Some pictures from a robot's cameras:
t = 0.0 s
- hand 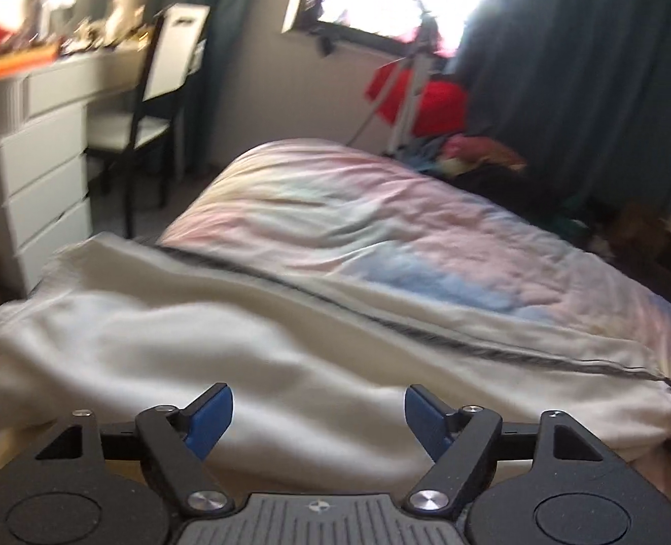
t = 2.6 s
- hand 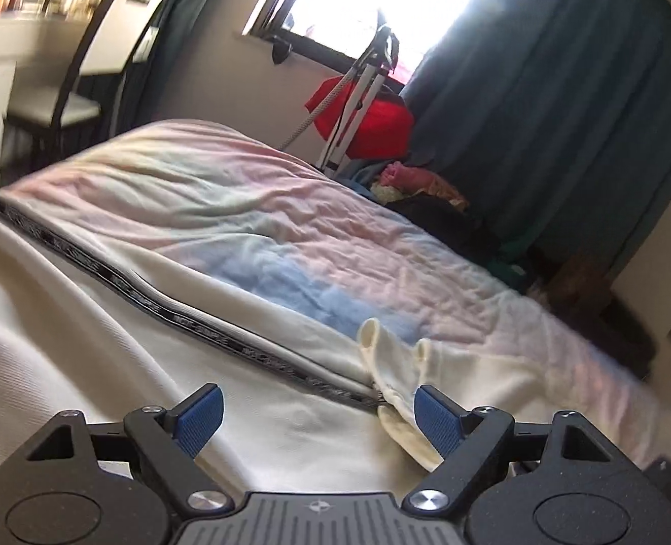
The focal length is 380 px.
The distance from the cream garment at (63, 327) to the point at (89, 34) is 1.197 meters.
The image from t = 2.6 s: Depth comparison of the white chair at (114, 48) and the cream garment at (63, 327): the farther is the white chair.
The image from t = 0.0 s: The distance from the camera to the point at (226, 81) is 1.761 meters.
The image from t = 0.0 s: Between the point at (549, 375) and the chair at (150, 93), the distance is 1.392 meters.
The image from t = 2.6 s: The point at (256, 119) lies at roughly 1.688 meters from the camera.
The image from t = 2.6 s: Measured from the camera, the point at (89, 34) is 0.823 meters away.
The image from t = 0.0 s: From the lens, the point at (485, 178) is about 1.302 meters away.
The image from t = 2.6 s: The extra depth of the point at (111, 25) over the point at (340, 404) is 0.614 meters.
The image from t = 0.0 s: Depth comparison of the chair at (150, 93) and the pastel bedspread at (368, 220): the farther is the chair.
